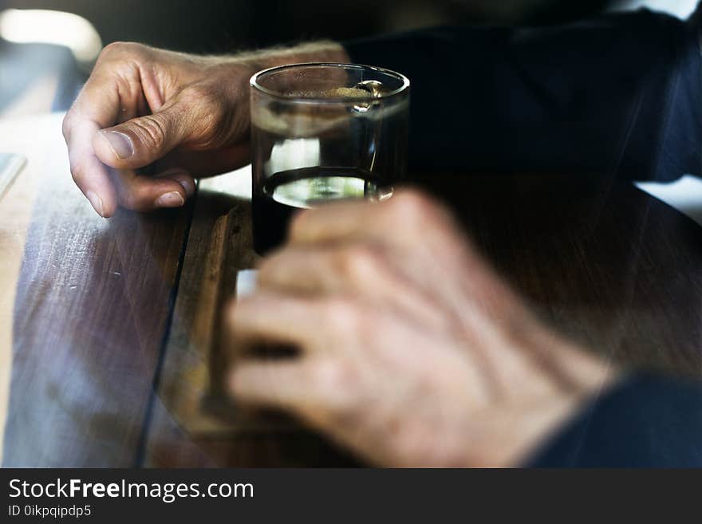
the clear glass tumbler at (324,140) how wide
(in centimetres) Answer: 8.8 cm.
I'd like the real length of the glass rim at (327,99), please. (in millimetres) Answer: 79 mm.
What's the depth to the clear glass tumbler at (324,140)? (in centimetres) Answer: 58.5 cm.
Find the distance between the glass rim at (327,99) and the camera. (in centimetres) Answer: 56.2 cm.
